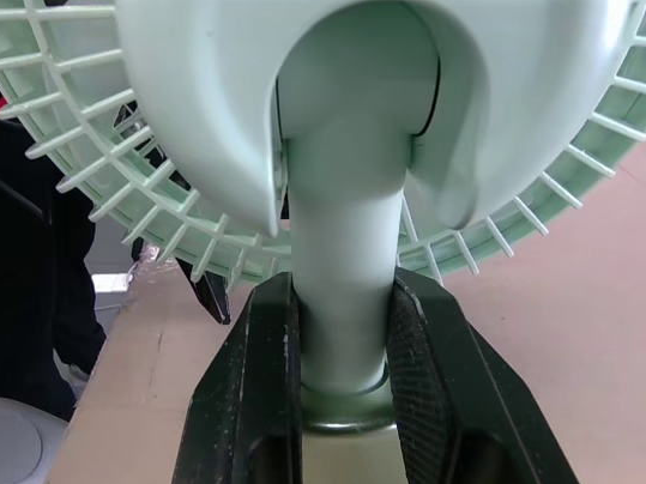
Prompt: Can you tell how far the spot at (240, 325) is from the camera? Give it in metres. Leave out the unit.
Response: 0.071

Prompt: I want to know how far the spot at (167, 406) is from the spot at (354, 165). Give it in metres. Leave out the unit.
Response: 0.178

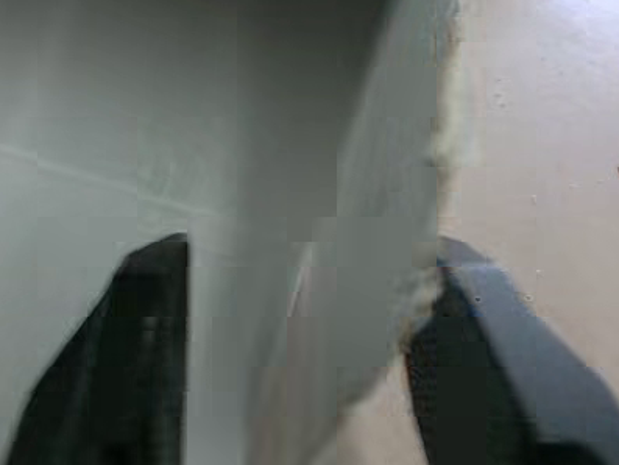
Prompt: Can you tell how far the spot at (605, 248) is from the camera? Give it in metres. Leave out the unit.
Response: 0.156

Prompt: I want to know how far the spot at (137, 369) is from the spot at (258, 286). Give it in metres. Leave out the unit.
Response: 0.062

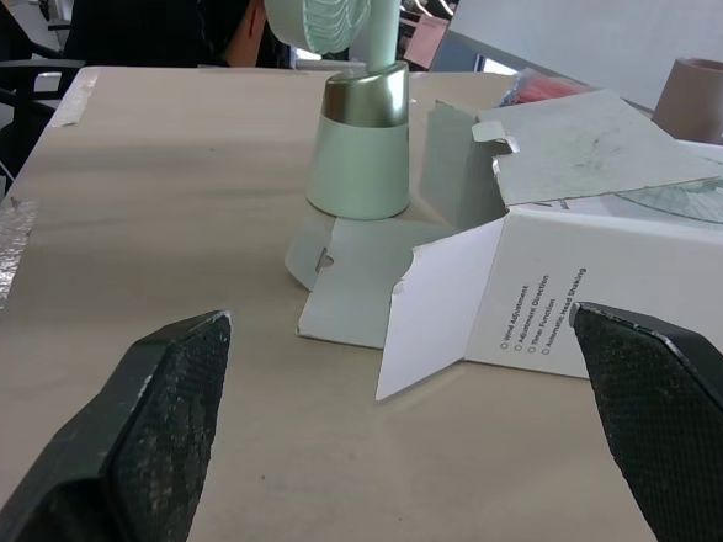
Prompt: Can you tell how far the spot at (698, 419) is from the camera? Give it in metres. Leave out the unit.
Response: 0.065

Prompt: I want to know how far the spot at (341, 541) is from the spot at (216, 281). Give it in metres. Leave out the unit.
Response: 0.163

